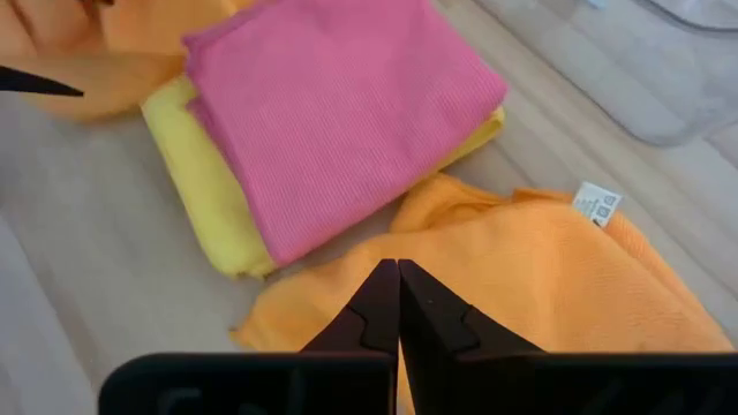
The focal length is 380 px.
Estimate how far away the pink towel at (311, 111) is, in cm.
22.7
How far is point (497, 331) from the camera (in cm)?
6.6
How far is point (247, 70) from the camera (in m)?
0.231
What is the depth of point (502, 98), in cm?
20.1
